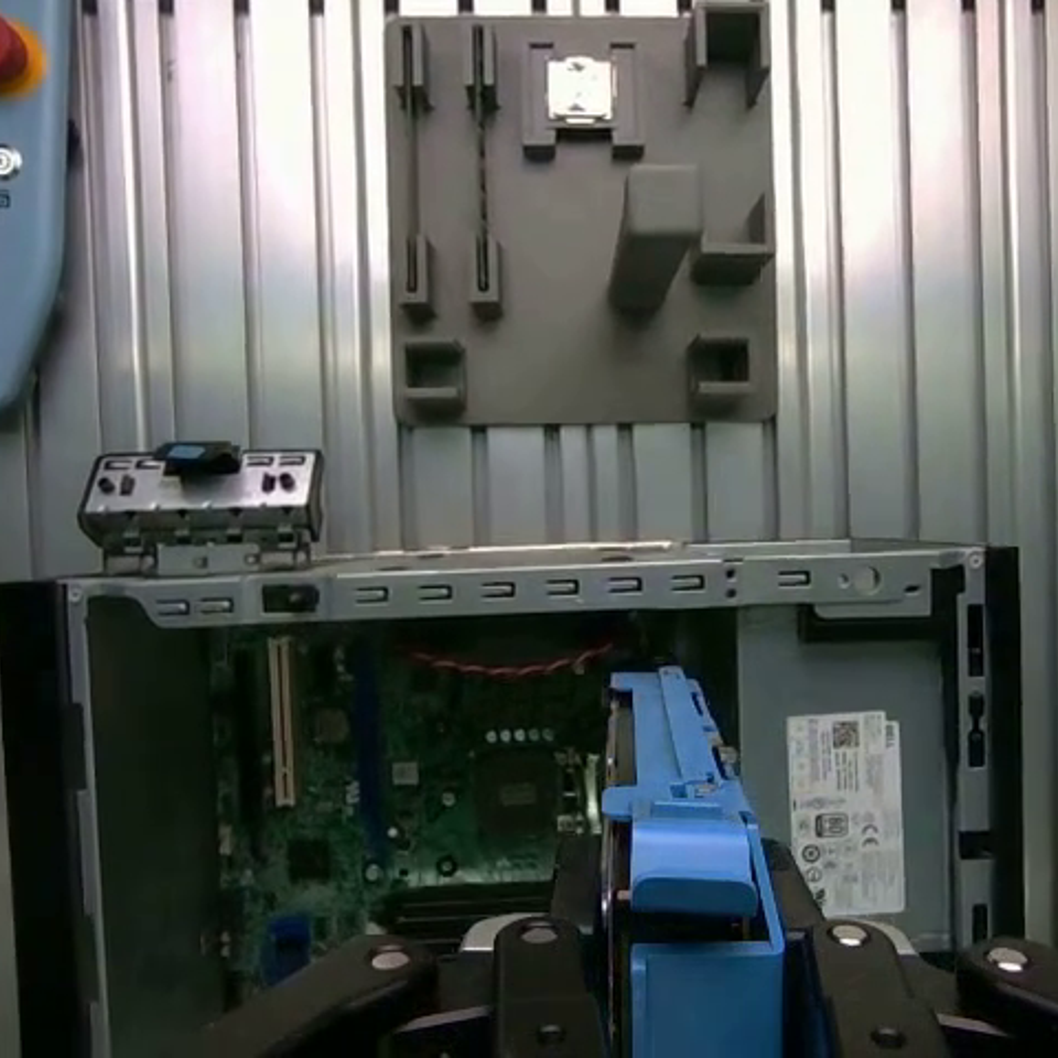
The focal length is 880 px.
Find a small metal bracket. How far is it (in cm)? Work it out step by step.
Pixel: (195, 508)
Edge pixels: (80, 510), (322, 510)
Size in pixels = 322 - 80 = 242 px
Physical size ≈ 9.2 cm
Depth = focal length × physical size / size in pixels = 880 × 9.2 / 242 = 33.5 cm
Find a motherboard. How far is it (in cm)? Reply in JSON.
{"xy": [406, 781], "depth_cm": 45.9}
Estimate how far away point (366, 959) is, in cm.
10.3
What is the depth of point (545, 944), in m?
0.104
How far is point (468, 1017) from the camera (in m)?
0.098
